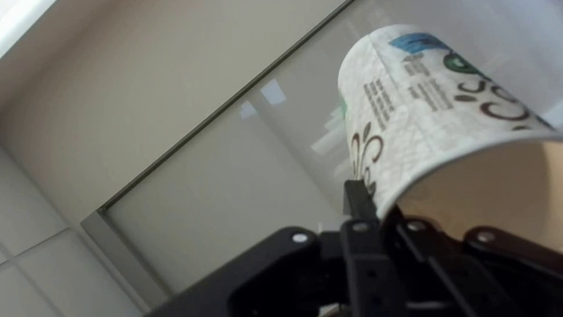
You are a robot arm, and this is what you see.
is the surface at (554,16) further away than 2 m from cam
Nope.
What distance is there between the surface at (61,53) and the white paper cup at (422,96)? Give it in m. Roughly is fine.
1.6 m.
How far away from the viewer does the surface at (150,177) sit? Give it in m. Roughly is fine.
1.5 m.
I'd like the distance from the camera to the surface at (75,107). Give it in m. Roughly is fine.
1.5 m.
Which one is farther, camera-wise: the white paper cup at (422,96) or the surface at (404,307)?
The white paper cup at (422,96).
